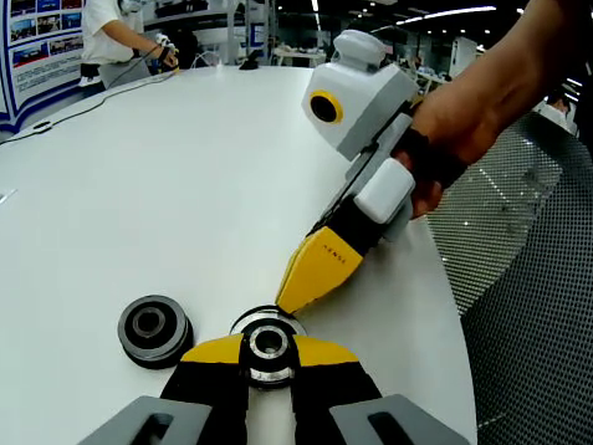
Question: So how far away from us is the spot at pixel (419, 359) in this picture?
Answer: ~13.5 cm

Question: Could you check if the spot at pixel (75, 68) is closer to the camera than 100 cm?
Answer: no

Question: Between the spot at pixel (75, 68) and the spot at pixel (371, 108), what's the distance?
Answer: ~277.6 cm

Question: Guess how far the spot at pixel (175, 311) is from the lens.
Answer: ~12.9 cm

Question: What's the depth of the spot at pixel (371, 108) in this frame?
Answer: ~15.5 cm

Question: Who's farther from the camera here, the spot at pixel (291, 409) or the spot at pixel (349, 310)?
Answer: the spot at pixel (349, 310)

Question: How far off is the spot at pixel (90, 394) from whoever took this picture?
Answer: ~9.0 cm

